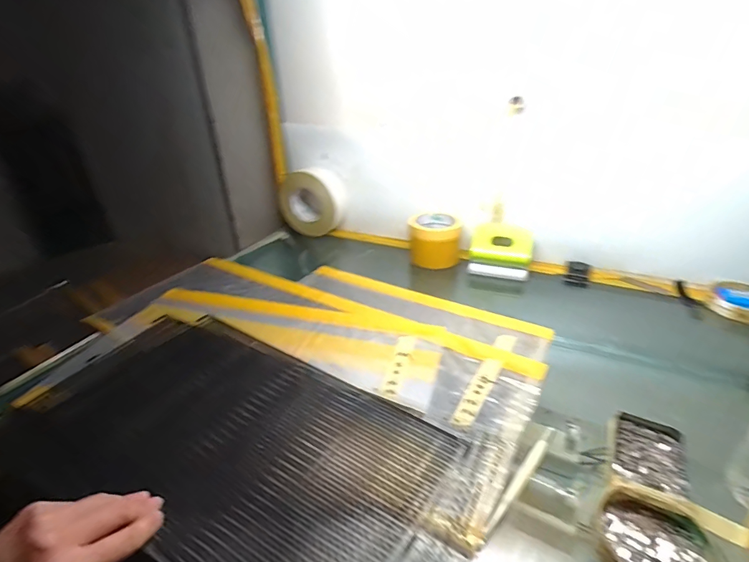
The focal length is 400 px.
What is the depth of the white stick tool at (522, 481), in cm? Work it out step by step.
Opposite edges: (552, 429), (484, 535)
Physical span across the view ~ 11.5 cm
Span in the image = sqrt((552 - 484)**2 + (535 - 429)**2) = 126 px
Distance from the camera = focal length * physical span / span in the image = 400 * 11.5 / 126 = 36.5 cm
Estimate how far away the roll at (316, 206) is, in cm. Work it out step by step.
Opposite edges: (312, 168), (312, 237)
Physical span across the view ~ 14.7 cm
Span in the image = 237 - 168 = 69 px
Distance from the camera = focal length * physical span / span in the image = 400 * 14.7 / 69 = 85.2 cm
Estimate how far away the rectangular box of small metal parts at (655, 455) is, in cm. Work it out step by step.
Opposite edges: (619, 413), (688, 499)
Physical span across the view ~ 10.3 cm
Span in the image = sqrt((688 - 619)**2 + (499 - 413)**2) = 110 px
Distance from the camera = focal length * physical span / span in the image = 400 * 10.3 / 110 = 37.5 cm
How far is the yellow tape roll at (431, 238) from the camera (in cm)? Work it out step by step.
Opposite edges: (434, 212), (434, 270)
Physical span across the view ~ 11.1 cm
Span in the image = 270 - 212 = 58 px
Distance from the camera = focal length * physical span / span in the image = 400 * 11.1 / 58 = 76.6 cm
